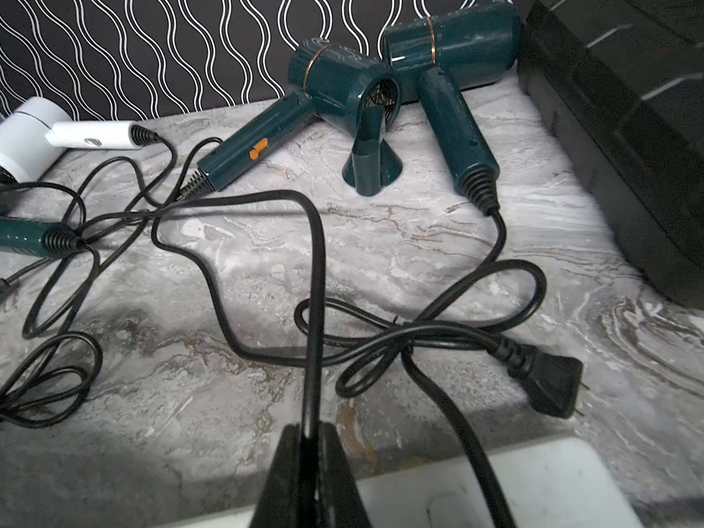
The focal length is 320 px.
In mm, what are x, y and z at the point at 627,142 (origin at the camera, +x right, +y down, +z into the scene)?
(149, -62, 194)

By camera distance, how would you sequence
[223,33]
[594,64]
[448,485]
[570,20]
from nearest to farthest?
[448,485] → [594,64] → [570,20] → [223,33]

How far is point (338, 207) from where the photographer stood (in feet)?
0.916

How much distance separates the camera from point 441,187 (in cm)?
27.6

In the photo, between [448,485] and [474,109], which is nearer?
[448,485]

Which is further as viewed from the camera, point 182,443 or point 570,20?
point 570,20

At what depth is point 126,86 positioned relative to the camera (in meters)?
0.454

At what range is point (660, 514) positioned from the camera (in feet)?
0.484

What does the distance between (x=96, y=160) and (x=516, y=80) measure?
1.712 ft

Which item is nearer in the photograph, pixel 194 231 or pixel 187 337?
pixel 187 337

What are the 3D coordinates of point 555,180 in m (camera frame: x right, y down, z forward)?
(0.150, -0.058, 0.258)

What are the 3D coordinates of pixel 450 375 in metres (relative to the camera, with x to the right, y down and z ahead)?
(0.054, 0.058, 0.186)

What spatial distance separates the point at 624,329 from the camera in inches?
7.58

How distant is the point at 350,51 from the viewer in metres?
0.311

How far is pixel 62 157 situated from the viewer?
412mm

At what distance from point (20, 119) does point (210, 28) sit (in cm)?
27.5

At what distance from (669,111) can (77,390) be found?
1.224 feet

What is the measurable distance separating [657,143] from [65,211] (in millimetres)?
514

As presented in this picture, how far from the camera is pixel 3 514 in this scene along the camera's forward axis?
160 millimetres

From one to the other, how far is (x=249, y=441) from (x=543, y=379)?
154 mm

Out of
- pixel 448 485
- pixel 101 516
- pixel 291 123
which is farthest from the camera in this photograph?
pixel 291 123

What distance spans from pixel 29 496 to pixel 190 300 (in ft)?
0.462

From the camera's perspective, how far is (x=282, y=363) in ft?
0.643
